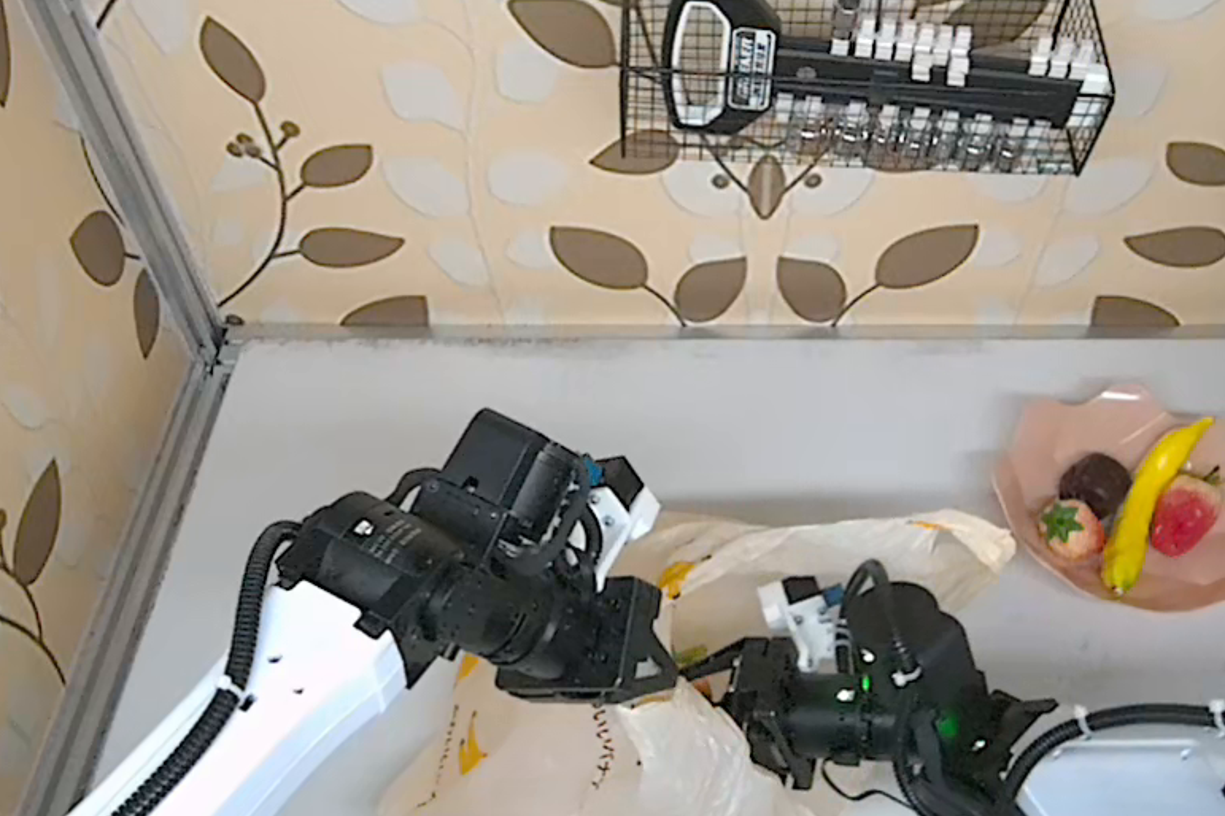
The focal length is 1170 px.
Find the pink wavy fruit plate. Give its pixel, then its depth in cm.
(1038, 440), 109.4 cm
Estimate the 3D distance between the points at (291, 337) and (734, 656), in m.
0.68
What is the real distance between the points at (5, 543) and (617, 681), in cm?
59.0
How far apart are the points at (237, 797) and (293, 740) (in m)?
0.03
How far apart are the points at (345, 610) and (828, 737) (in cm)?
37.5
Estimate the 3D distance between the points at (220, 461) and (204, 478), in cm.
2.4
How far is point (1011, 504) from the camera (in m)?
1.05
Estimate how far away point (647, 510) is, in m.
0.73
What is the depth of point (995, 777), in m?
0.67
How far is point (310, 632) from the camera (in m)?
0.50
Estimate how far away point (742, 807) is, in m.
0.72
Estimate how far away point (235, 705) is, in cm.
47.0
